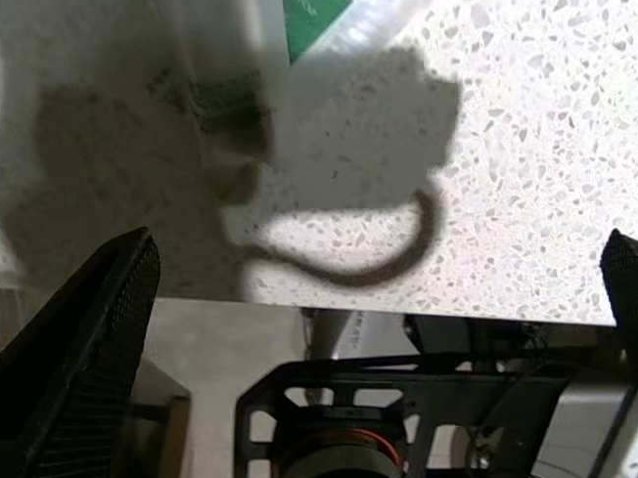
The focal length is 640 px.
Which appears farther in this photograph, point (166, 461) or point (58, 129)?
point (166, 461)

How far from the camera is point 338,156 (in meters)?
0.222

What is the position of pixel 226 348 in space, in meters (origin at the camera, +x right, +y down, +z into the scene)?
(-0.197, 0.237, 1.365)

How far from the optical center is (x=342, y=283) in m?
0.247

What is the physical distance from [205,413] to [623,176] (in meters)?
1.342

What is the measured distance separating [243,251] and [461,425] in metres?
0.302

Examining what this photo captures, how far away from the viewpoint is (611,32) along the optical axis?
0.682 ft

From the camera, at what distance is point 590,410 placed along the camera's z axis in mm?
461

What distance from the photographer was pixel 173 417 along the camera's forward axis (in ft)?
4.475

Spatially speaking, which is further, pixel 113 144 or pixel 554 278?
pixel 554 278

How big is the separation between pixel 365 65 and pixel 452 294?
9.7 cm

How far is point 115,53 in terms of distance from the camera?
20.1 cm

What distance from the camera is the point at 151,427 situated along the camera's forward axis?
1.395 meters

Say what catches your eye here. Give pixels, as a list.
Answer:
- long thin packet [222,35]

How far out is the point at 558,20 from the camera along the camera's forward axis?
8.05 inches

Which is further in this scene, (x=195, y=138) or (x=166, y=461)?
(x=166, y=461)

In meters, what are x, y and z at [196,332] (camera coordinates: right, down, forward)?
(-0.257, 0.200, 1.343)

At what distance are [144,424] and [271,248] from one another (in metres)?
1.274
